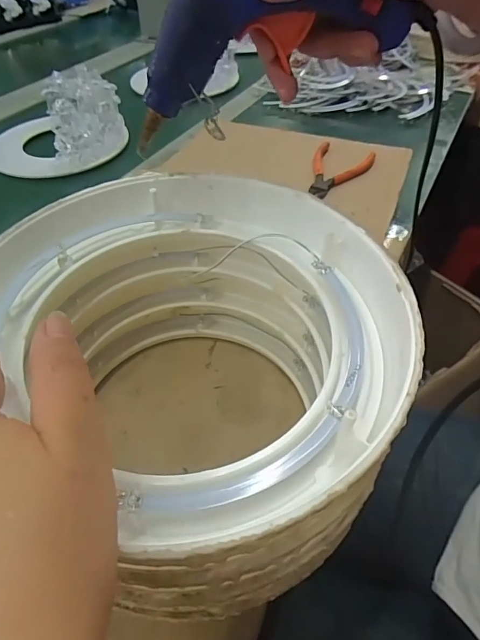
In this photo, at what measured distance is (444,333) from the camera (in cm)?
88.8

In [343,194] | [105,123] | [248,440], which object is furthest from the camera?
[105,123]

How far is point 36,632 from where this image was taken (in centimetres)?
8.2

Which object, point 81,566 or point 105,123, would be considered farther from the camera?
point 105,123

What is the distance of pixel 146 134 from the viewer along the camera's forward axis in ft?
0.73

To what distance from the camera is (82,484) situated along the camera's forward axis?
0.11 meters

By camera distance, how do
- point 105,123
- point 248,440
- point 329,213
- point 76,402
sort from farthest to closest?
point 105,123 → point 248,440 → point 329,213 → point 76,402

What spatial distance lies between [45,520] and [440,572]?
32.9cm

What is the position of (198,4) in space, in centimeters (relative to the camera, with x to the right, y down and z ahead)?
(-1.9, -14.0, 18.3)

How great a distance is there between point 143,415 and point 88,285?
0.322ft

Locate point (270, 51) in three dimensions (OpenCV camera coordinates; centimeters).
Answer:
(1.5, -13.7, 21.4)

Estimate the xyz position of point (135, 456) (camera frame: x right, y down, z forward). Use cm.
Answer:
(-6.9, 8.9, 28.1)

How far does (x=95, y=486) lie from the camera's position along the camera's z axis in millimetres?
110

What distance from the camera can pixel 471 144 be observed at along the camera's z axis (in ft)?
2.55

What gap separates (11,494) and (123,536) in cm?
7.2

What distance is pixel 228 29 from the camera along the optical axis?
195mm

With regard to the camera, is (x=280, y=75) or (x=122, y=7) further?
(x=122, y=7)

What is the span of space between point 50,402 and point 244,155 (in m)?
0.67

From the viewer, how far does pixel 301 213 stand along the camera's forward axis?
26.1 centimetres

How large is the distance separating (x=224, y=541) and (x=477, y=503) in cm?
30.2

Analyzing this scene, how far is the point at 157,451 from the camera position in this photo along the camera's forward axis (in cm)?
28.4

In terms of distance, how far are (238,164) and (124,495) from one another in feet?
2.18

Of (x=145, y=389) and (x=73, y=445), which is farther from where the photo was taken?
(x=145, y=389)
